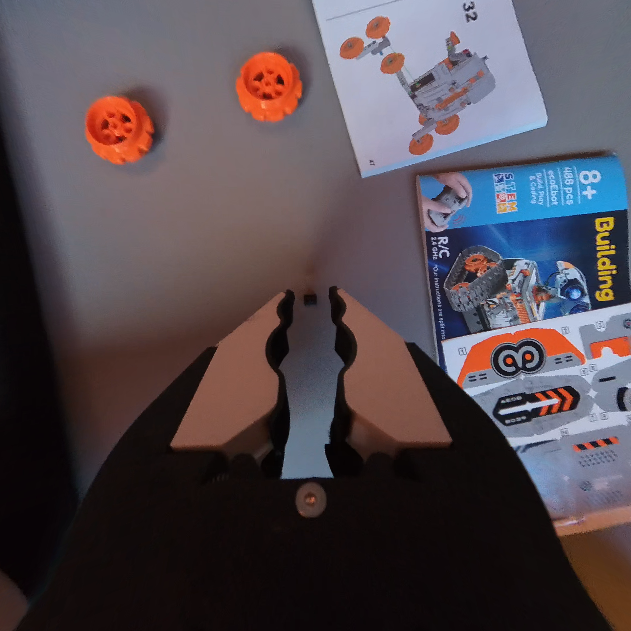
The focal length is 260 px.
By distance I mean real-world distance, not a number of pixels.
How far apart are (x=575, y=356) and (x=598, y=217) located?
87 mm

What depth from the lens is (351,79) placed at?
0.171 m

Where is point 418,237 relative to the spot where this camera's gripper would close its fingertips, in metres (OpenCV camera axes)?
(0.068, -0.037, 0.017)

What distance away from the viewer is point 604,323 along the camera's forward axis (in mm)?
164

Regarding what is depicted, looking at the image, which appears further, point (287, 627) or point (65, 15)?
point (65, 15)

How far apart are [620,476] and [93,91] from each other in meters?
0.413

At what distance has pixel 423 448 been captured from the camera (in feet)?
0.207

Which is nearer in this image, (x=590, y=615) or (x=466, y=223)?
(x=590, y=615)

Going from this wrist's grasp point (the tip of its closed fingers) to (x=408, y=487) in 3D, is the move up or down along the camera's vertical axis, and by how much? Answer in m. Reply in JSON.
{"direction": "down", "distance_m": 0.047}

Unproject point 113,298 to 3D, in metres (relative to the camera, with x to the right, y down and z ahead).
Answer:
(-0.130, -0.011, 0.170)

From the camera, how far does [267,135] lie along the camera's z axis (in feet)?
0.564

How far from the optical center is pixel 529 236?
165mm

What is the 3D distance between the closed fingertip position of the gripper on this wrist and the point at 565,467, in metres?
0.189

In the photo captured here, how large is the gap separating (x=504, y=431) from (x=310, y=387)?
0.404ft

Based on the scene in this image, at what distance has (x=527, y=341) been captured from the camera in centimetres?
16.5

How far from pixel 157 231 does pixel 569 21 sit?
30.0 centimetres

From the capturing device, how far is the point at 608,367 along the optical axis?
16.4cm

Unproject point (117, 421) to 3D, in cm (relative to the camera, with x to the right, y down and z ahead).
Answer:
(-12.6, 6.7, 16.8)

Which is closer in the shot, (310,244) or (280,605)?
(280,605)

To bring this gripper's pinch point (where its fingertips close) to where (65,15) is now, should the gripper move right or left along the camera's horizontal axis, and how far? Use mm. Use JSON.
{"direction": "left", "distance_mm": 162}

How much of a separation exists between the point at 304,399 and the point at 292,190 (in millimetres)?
134

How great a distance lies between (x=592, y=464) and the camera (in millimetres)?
163

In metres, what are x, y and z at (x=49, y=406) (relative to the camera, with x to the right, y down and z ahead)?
(-0.161, 0.055, 0.160)

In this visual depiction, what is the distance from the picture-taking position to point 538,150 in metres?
0.171

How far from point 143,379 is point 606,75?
356 mm
